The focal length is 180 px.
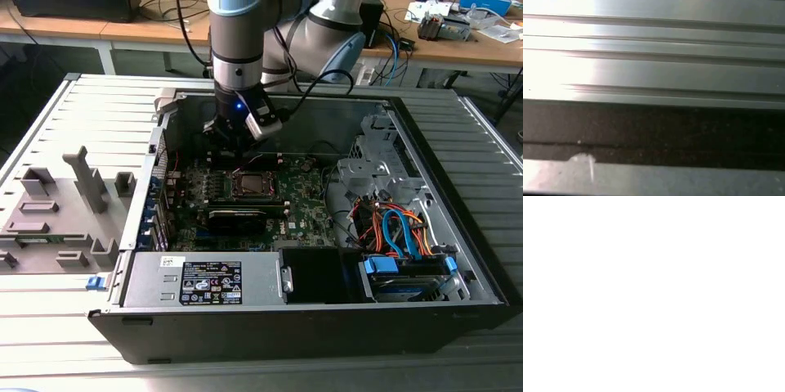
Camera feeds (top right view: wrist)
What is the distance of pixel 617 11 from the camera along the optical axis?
0.202 metres

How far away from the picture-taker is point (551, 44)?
0.202 metres

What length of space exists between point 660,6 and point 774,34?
5.24 inches

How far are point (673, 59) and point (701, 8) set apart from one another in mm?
66

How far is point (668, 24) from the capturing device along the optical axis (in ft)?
0.672

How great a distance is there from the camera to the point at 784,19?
205mm

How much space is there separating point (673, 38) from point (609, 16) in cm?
7.5

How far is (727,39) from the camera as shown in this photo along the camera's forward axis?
0.205 meters

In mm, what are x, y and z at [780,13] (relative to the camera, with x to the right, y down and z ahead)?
(143, -96, 205)

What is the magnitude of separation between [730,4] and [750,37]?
4.4 centimetres

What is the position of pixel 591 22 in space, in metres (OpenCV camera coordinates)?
(-0.070, -0.085, 0.203)

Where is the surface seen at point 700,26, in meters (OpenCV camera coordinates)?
(0.053, -0.082, 0.206)

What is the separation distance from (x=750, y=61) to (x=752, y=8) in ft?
0.197

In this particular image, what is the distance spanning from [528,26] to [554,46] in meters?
0.036

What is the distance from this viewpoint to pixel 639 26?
0.204 m

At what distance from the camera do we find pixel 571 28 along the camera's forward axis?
0.202m

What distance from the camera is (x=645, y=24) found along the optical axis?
0.205 m

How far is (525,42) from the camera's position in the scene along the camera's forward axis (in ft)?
0.663
